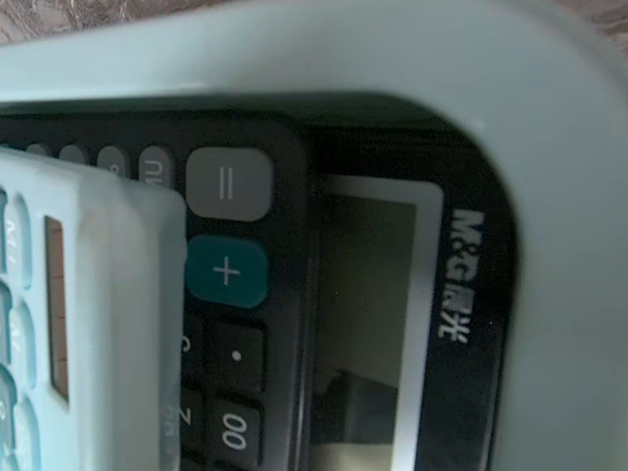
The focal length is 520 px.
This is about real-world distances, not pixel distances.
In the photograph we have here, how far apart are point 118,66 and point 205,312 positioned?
73mm

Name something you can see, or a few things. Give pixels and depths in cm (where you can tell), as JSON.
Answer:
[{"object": "light blue calculator", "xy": [123, 310]}, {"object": "black calculator", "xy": [377, 349], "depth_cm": 14.3}]

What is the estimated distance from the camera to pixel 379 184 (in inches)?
5.27

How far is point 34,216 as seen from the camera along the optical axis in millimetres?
81

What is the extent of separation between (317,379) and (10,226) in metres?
0.09

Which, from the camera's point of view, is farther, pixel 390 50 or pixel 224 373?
pixel 224 373

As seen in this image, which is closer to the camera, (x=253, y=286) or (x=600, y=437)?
(x=600, y=437)

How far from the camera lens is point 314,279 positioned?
138 mm

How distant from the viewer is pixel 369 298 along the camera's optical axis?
141mm

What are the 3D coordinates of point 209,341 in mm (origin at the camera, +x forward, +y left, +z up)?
(143, 29, -27)

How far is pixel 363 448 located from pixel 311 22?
0.11 metres

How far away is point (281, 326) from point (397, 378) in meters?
0.03

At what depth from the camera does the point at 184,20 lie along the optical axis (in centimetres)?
8.0

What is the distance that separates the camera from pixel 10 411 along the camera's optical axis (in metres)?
0.10

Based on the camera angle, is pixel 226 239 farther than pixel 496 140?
Yes

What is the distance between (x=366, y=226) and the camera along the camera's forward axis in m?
0.14

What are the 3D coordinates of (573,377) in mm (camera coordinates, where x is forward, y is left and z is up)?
(72, -27, -15)

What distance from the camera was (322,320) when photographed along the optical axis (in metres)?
0.15
